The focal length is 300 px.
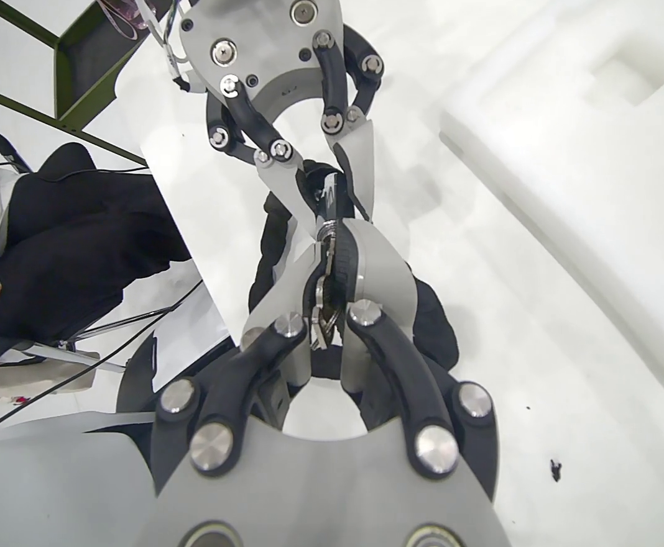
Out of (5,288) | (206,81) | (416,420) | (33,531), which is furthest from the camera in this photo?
(5,288)

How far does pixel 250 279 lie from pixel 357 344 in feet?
0.80

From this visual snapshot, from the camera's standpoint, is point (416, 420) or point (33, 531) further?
point (33, 531)

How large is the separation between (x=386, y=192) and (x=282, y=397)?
0.21 m

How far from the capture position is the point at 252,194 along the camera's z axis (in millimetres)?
313

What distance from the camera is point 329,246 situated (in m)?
0.12

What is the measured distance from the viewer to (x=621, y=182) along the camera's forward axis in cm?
16.7

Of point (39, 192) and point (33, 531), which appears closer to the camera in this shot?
point (33, 531)

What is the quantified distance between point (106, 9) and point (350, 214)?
985mm

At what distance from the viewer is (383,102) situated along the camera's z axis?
260 millimetres

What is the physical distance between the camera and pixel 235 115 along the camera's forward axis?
0.400 ft

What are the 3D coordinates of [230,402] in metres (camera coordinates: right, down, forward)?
(-0.023, 0.029, 0.068)

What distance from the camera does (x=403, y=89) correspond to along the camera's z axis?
0.25m

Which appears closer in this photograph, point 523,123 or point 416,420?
point 416,420

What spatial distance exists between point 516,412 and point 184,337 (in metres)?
0.59

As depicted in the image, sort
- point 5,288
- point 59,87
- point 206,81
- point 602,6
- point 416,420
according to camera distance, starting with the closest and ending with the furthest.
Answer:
1. point 416,420
2. point 206,81
3. point 602,6
4. point 5,288
5. point 59,87

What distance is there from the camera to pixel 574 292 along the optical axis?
0.677 feet

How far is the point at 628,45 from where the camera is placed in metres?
0.17

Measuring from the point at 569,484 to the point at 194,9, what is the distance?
36.1 cm

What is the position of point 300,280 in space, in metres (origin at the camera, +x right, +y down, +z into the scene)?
(-0.012, 0.003, 0.104)

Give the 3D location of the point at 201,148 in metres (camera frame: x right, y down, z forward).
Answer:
(-0.162, -0.150, 0.342)

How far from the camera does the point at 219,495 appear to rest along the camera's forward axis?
5.5 cm

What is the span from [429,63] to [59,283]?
656 millimetres
